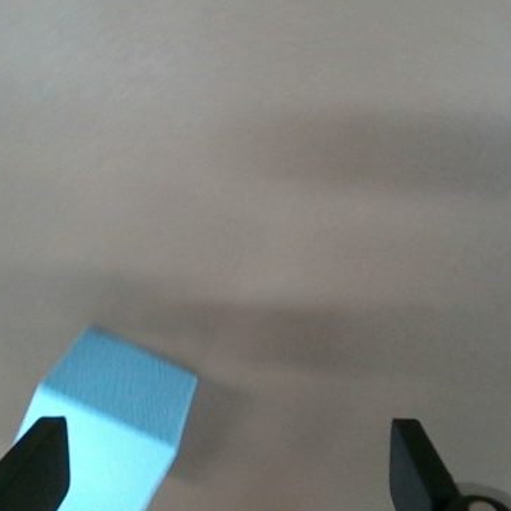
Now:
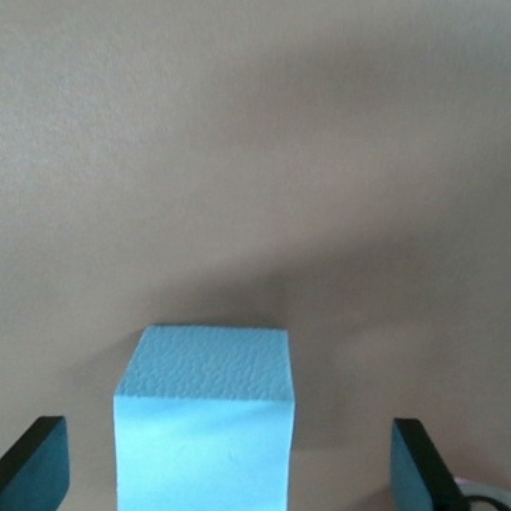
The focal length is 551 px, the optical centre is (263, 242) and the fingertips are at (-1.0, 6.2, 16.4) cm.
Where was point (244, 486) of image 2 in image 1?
[111, 497]
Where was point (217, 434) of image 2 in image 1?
[108, 447]
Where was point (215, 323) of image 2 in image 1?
[144, 346]
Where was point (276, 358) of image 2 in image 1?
[179, 398]
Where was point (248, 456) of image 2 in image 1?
[123, 473]
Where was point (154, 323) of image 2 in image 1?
[94, 326]
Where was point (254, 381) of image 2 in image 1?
[153, 414]
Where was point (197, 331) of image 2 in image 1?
[126, 349]
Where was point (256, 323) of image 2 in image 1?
[177, 359]
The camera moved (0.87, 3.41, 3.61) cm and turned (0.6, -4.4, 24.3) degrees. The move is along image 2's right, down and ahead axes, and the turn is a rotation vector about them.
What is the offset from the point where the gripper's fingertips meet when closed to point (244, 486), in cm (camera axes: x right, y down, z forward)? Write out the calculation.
Same point in image 1: (111, 497)
Lens distortion: small
Without the rotation = (111, 497) rotated by (-0.6, 4.4, -24.3) degrees = (272, 532)
Disparity in y = 532 - 486 = 46 px
Pixels from centre = 532 - 242 = 290 px
Depth = (focal length * move down - pixels from centre * move ahead) / disparity = (551 * 3.41 - 290 * 3.61) / 46 = (1878.91 - 1046.9) / 46 = 832.01 / 46 = 18.1 cm
Right of the camera = (x - centre x) * depth / focal length = (244 - 263) * 18.1 / 551 = -0.6 cm
Down from the camera = (y - centre y) * depth / focal length = (486 - 242) * 18.1 / 551 = 8.0 cm
Offset = (right, down, depth) - fingertips = (-0.6, 8.0, 18.1) - (-1.0, 6.2, 16.4) = (0.4, 1.8, 1.7) cm
Between the fingers? no
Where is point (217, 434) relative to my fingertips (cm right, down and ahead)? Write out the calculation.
Same point in image 1: (108, 447)
Lens distortion: small
Without the rotation = (108, 447) rotated by (-0.6, 4.4, -24.3) degrees = (249, 488)
Disparity in y = 488 - 434 = 54 px
Pixels from centre = 488 - 242 = 246 px
Depth = (focal length * move down - pixels from centre * move ahead) / disparity = (551 * 3.41 - 246 * 3.61) / 54 = (1878.91 - 888.06) / 54 = 990.85 / 54 = 18.3 cm
Right of the camera = (x - centre x) * depth / focal length = (217 - 263) * 18.3 / 551 = -1.5 cm
Down from the camera = (y - centre y) * depth / focal length = (434 - 242) * 18.3 / 551 = 6.4 cm
Offset = (right, down, depth) - fingertips = (-1.5, 6.4, 18.3) - (-1.0, 6.2, 16.4) = (-0.5, 0.2, 1.9) cm
Between the fingers? no
